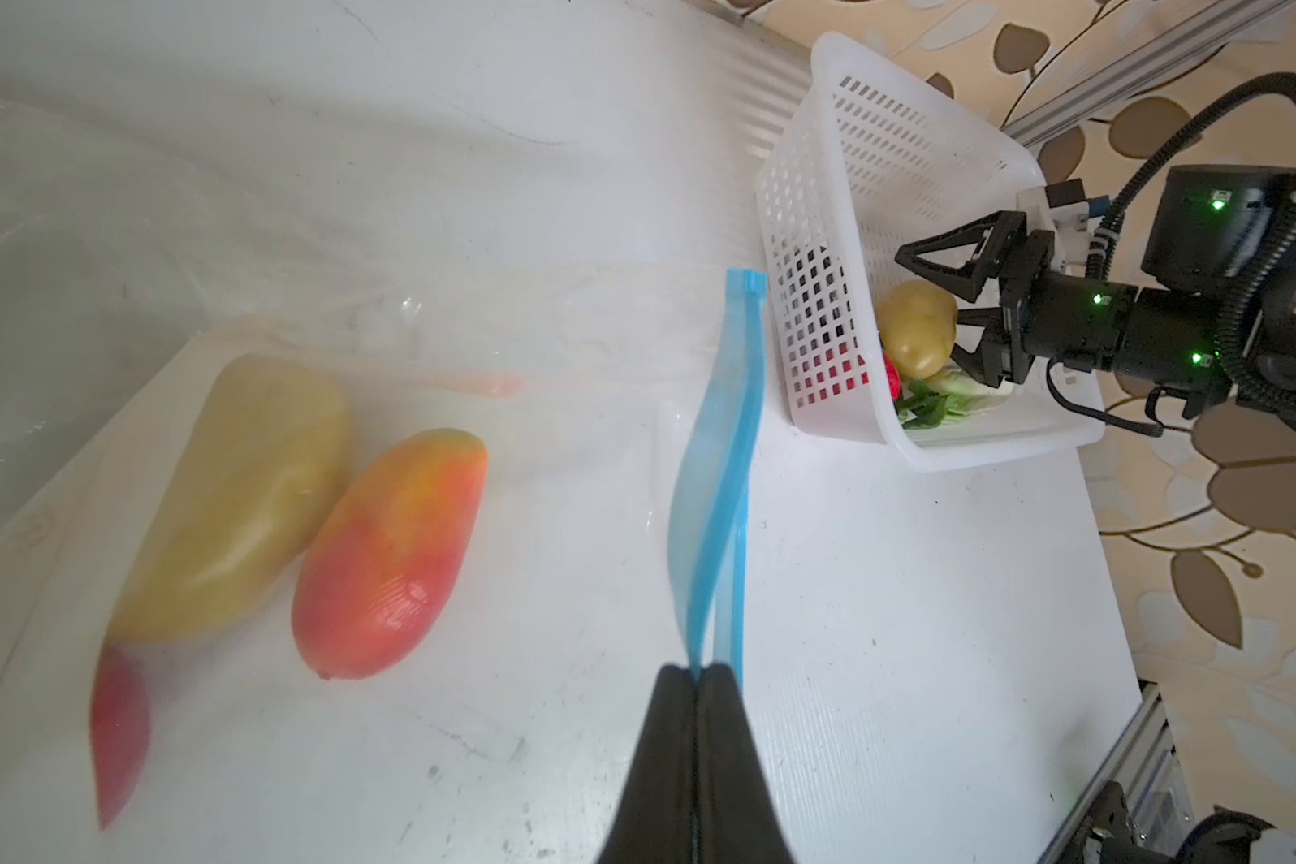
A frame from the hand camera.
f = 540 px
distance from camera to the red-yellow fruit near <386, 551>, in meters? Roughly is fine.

roughly 0.19 metres

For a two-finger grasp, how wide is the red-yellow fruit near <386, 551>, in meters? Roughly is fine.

roughly 0.05 metres

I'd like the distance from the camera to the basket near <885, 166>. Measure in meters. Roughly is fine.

roughly 0.47 metres

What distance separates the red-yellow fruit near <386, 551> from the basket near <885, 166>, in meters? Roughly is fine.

roughly 0.45 metres

